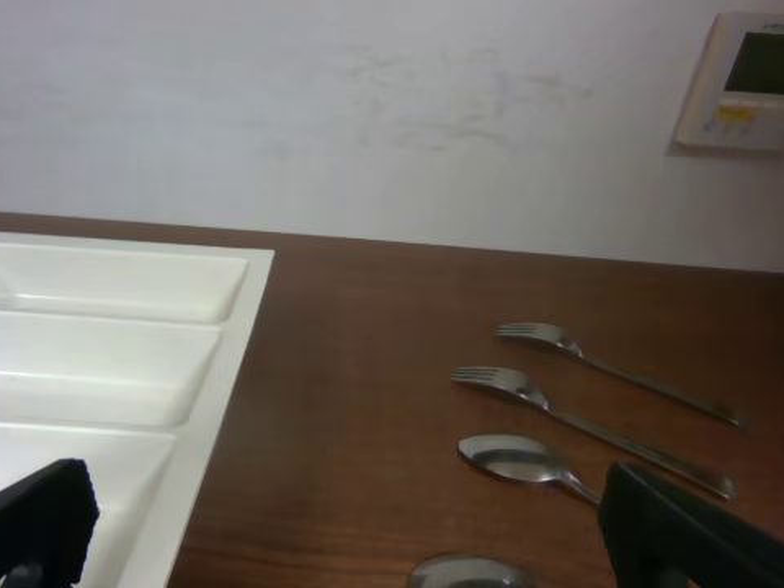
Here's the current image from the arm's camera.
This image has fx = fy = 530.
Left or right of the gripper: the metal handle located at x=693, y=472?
Right.
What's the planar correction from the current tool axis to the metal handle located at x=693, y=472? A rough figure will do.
22cm to the right; 17cm down.
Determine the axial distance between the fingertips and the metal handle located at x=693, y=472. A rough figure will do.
Around 18cm.
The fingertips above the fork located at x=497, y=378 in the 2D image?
No.
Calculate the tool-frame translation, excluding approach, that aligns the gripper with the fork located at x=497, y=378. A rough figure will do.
11cm to the right; 15cm down.
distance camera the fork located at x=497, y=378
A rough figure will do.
Around 39cm.
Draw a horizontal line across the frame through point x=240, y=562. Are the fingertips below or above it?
Above.
